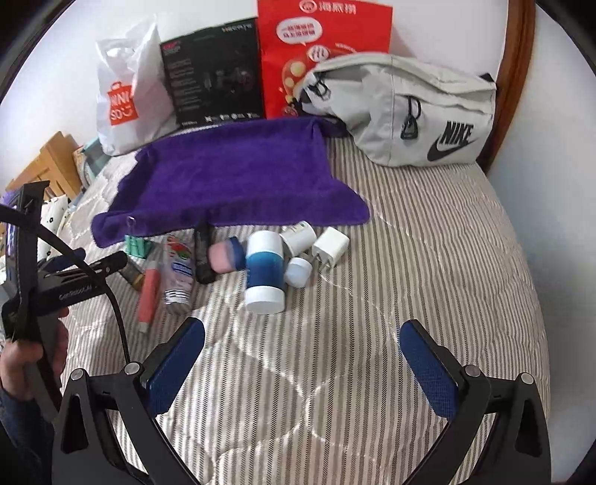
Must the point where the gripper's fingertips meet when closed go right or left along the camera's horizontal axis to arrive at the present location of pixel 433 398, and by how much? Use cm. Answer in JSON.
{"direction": "right", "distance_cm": 5.1}

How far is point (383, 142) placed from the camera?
0.957ft

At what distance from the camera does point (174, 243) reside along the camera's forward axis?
0.722ft

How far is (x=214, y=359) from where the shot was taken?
18.7 centimetres

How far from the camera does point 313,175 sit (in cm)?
31.1

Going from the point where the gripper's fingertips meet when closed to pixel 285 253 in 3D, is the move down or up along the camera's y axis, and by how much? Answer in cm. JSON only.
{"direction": "up", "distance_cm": 3.7}

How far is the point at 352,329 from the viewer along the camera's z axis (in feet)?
0.67

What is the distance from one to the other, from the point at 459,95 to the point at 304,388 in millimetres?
478

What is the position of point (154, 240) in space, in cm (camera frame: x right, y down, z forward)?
(-20.1, -1.8, 26.4)

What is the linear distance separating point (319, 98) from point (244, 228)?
0.24m

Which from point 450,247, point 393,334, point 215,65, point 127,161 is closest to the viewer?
point 393,334

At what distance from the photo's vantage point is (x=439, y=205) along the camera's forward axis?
0.954ft

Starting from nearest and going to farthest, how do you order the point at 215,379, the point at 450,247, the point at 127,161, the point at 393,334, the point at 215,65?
the point at 215,379 < the point at 393,334 < the point at 450,247 < the point at 215,65 < the point at 127,161

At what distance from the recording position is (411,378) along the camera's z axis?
175 mm

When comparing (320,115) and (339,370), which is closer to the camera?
(339,370)

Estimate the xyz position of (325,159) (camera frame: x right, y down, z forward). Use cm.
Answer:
(3.1, -12.6, 28.6)

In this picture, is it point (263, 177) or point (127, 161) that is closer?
point (263, 177)

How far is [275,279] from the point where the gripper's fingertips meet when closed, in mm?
79

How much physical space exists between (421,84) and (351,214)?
0.24 metres

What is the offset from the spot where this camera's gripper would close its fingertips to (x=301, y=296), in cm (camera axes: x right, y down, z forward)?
(-0.2, 0.5, 9.4)

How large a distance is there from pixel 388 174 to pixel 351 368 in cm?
28.5

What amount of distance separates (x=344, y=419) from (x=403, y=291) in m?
0.14

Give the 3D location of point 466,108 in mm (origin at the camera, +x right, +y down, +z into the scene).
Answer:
(282, -250, 258)

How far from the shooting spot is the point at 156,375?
0.199ft

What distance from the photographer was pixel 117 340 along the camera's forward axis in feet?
0.61

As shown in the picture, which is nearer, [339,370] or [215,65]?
[339,370]

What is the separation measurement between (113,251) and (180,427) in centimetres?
26.1
